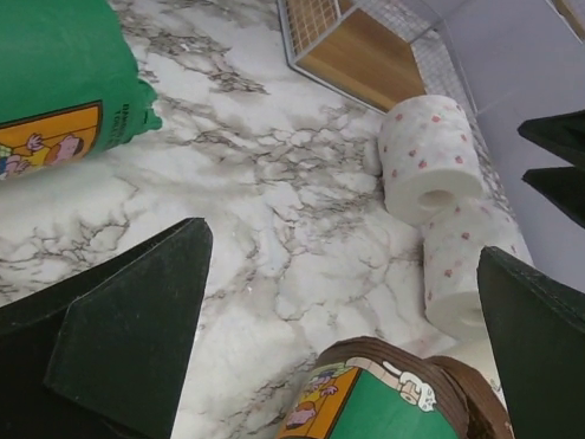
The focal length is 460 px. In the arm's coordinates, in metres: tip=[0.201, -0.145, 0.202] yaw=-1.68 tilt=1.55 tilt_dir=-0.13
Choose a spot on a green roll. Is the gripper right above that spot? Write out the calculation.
Green roll: pixel (63, 96)
Where the gripper would land: (102, 384)
Offset right in the picture: about -0.086 m
Offset up in the picture: about 0.095 m
Picture right, in the arm's axes = (cos(yaw), sin(yaw)) = (cos(-1.68), sin(-1.68)) = (-0.109, -0.994)
Picture up, in the arm's axes = (-sin(yaw), cos(yaw)) = (0.994, -0.109)
Move = offset right * picture right + offset up * picture up = -0.086 * (-0.109, -0.994) + 0.095 * (0.994, -0.109) = (0.104, 0.075) m
Goal = tip + move = (0.201, -0.145) + (0.104, 0.075) = (0.305, -0.070) m
Distance to move = sqrt(0.104^2 + 0.075^2) = 0.128 m
Lined up (within 0.02 m)? 0.128 >= 0.02, so no
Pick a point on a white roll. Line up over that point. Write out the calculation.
White roll: pixel (430, 163)
Where the gripper would land: (102, 384)
Offset right in the picture: about 0.222 m
Offset up in the picture: about 0.255 m
Picture right, in the arm's axes = (cos(yaw), sin(yaw)) = (cos(-1.68), sin(-1.68)) = (-0.109, -0.994)
Picture up, in the arm's axes = (-sin(yaw), cos(yaw)) = (0.994, -0.109)
Move = offset right * picture right + offset up * picture up = 0.222 * (-0.109, -0.994) + 0.255 * (0.994, -0.109) = (0.229, -0.248) m
Goal = tip + move = (0.201, -0.145) + (0.229, -0.248) = (0.430, -0.393) m
Distance to move = sqrt(0.229^2 + (-0.248)^2) = 0.338 m
Lined up before moving (within 0.02 m)? 0.338 >= 0.02, so no
